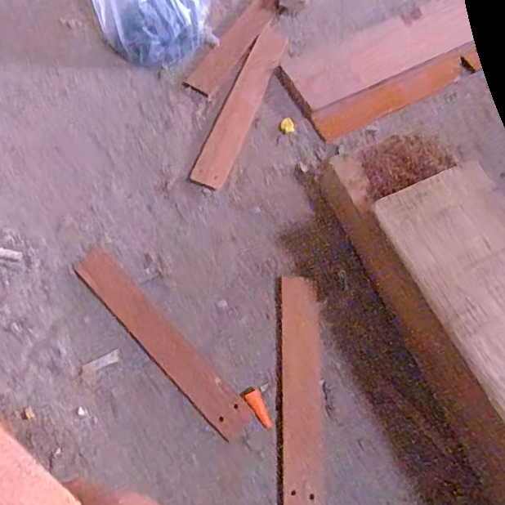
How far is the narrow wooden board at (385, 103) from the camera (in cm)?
59.1
